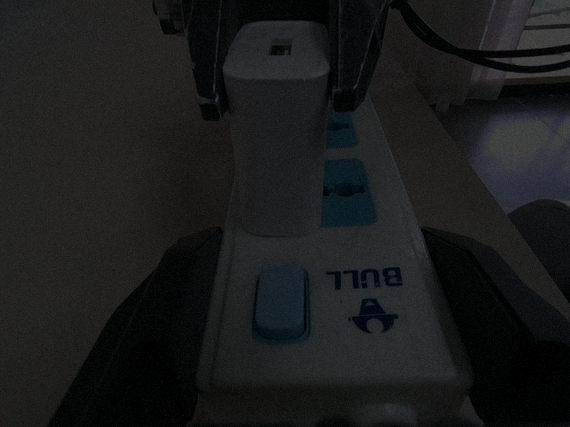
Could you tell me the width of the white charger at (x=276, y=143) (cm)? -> 2.0 cm
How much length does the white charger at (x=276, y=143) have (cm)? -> 5.4 cm
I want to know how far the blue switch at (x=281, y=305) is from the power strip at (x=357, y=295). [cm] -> 1.7 cm
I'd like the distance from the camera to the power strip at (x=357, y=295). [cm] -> 7.6 cm
